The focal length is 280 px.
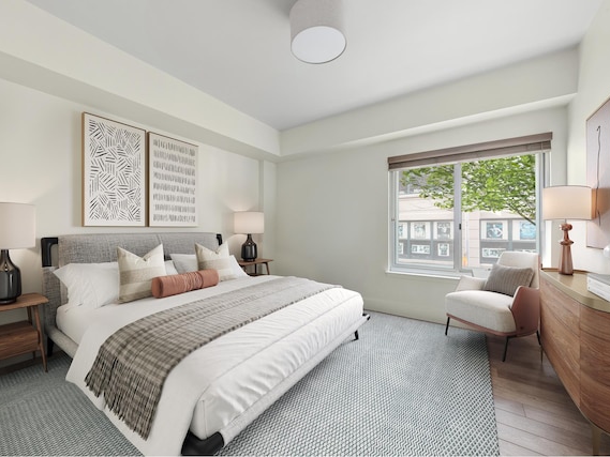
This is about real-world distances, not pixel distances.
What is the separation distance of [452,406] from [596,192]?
73.3 inches

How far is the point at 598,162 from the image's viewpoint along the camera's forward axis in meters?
2.02

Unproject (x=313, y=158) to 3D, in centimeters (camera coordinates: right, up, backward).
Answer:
(14, 111, -441)

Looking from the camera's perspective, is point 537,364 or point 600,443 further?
point 537,364

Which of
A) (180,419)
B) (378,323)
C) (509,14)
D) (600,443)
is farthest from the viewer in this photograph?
(378,323)

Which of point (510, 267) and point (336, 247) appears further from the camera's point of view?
point (336, 247)

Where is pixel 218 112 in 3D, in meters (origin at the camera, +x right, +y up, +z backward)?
(-1.06, 1.41, -3.40)

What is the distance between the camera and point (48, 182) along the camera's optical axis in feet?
8.22

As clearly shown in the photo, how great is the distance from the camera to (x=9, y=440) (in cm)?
151

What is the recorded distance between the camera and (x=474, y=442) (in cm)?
149

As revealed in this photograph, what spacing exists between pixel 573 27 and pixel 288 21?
2218 mm

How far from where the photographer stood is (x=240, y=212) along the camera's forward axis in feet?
13.3

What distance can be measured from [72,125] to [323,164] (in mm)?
2987

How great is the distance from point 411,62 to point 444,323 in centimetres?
288

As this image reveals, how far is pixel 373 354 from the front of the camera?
251 cm

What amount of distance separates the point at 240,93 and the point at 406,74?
183 cm

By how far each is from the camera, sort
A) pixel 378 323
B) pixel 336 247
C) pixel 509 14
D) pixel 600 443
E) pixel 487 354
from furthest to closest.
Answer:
pixel 336 247
pixel 378 323
pixel 487 354
pixel 509 14
pixel 600 443

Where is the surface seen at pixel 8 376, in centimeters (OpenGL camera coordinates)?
(-228, -114, -215)

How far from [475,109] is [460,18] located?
1.04m

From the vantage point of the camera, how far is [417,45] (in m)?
2.36

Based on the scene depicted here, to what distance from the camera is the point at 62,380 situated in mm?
2097

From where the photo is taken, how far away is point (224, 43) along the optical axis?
2.36 metres

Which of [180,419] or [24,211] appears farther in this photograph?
[24,211]
